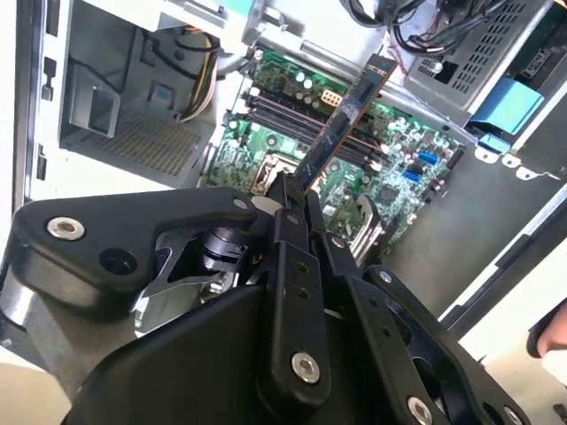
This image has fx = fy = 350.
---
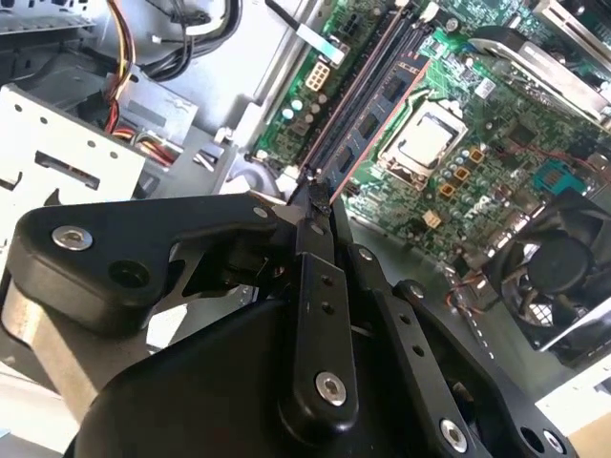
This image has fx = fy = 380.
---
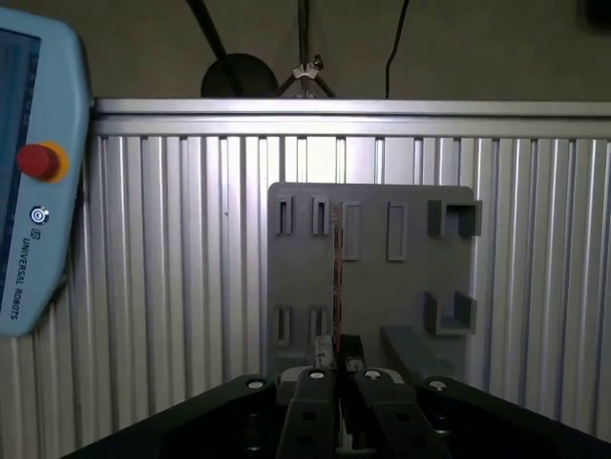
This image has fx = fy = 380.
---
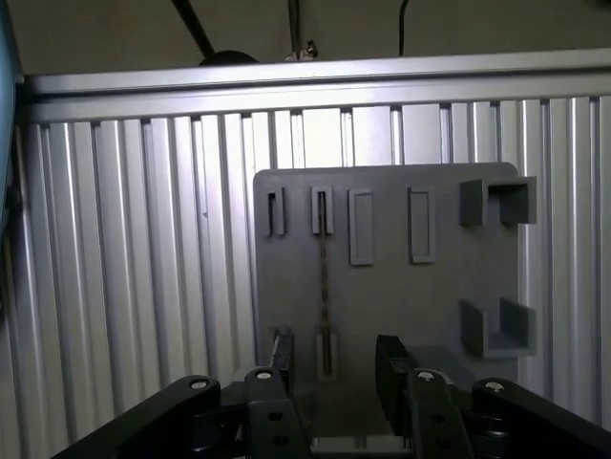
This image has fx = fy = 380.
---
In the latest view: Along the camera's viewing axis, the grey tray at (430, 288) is 0.296m out.
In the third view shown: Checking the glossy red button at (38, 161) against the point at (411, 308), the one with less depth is the glossy red button at (38, 161).
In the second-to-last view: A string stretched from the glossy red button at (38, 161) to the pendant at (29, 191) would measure 0.038m.
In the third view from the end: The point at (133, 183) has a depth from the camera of 0.177m.
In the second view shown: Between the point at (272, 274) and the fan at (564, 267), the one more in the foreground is the point at (272, 274).
